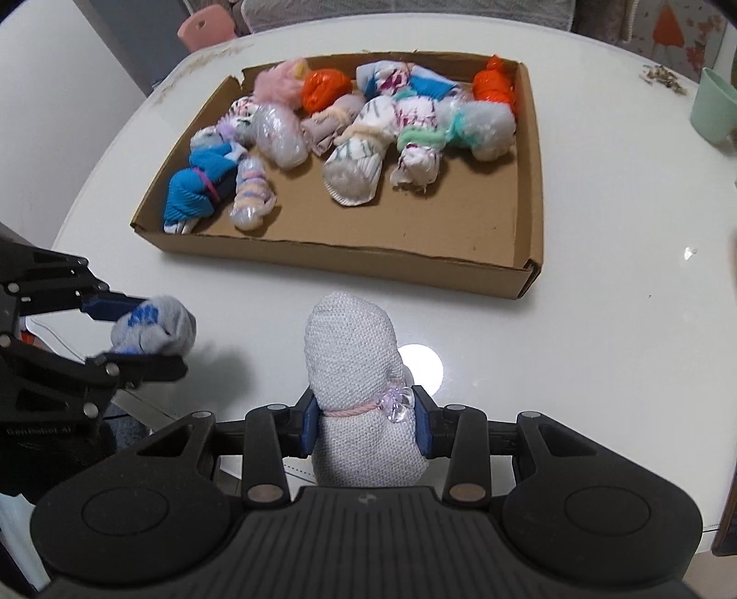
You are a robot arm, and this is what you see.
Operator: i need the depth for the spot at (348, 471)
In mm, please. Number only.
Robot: 108
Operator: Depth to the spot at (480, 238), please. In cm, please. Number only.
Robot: 20.1
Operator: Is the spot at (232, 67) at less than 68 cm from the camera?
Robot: yes
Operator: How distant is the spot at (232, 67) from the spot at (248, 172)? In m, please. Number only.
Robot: 0.315
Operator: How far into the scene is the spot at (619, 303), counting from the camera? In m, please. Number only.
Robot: 0.170
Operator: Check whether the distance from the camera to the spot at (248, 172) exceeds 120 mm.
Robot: yes
